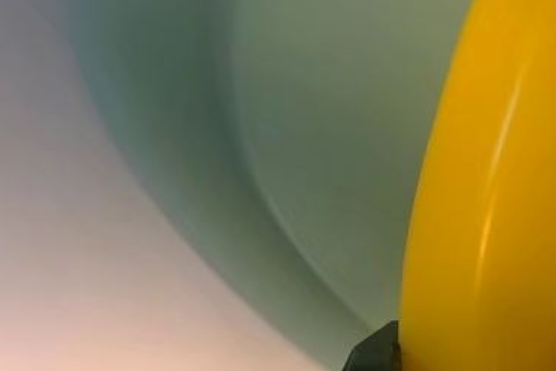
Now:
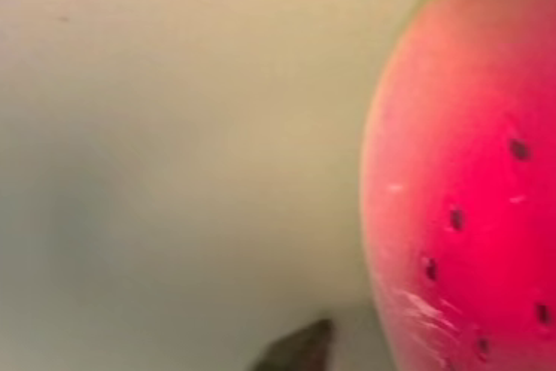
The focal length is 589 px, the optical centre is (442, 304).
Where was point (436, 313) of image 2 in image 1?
moved
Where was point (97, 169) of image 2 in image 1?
out of view
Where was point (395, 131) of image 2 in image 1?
out of view
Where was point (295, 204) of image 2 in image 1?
out of view
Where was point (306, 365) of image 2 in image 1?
on the gripper
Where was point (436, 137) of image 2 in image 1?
out of view
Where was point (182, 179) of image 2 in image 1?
out of view
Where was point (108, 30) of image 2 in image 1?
out of view
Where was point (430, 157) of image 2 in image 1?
out of view
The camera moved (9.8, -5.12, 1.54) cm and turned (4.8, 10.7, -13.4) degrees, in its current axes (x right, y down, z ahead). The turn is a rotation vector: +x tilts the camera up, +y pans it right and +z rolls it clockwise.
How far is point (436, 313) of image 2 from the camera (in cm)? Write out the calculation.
Same point in image 1: it moved, so can't triangulate
Depth ~ 10.9 cm
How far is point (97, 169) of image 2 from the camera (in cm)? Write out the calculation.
Same point in image 1: out of view, so can't triangulate
Depth ~ 10.3 cm
